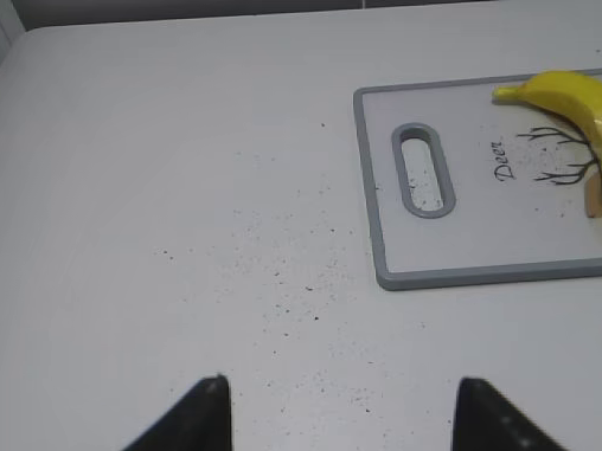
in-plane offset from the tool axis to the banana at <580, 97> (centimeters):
right 19; up 3
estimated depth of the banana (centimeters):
47
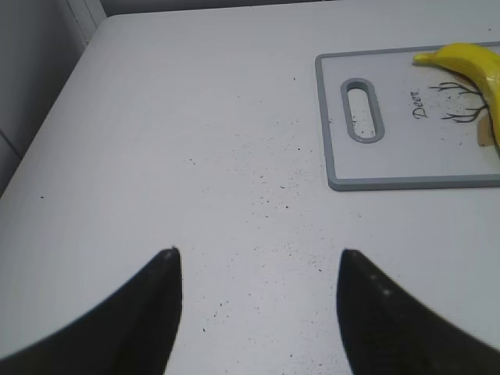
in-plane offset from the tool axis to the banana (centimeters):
right 25; up 4
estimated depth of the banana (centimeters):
45
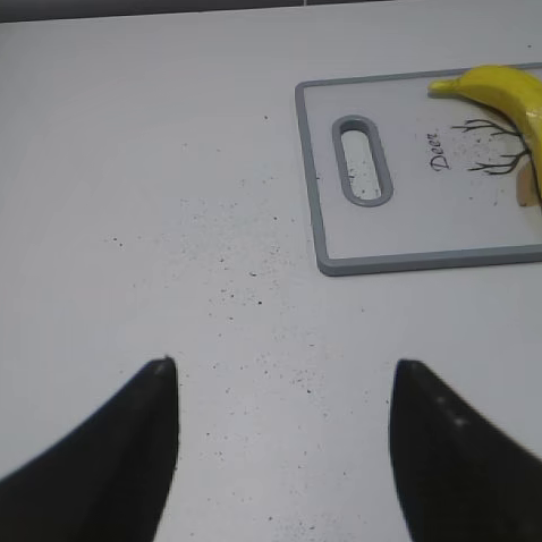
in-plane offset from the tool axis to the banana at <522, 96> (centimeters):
right 20; up 3
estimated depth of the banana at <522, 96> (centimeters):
46
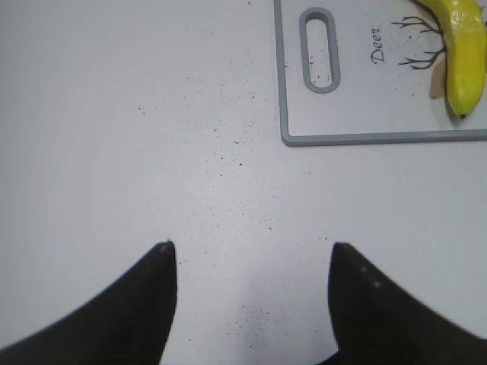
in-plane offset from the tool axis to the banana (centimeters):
right 22; up 9
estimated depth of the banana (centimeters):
39
